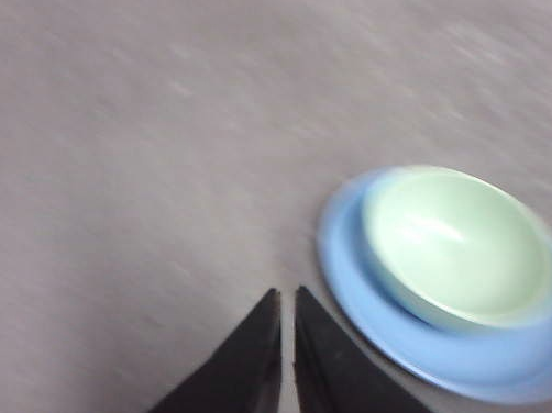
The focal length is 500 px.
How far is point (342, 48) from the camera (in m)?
0.643
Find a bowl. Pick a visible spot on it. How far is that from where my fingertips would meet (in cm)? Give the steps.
Where the fingertips would meet: pixel (292, 302), depth ≈ 12.3 cm
Bowl: pixel (457, 250), depth ≈ 42.2 cm
Forward = object depth - fingertip depth = 42.2 - 12.3 = 29.9 cm
Right of the fingertips ≈ 14.2 cm
Down from the fingertips ≈ 2.8 cm
Total distance = √(forward² + right² + down²) = √(29.9² + 14.2² + 2.8²) = 33.2 cm
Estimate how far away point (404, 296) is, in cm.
35.4
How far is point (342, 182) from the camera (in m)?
0.475
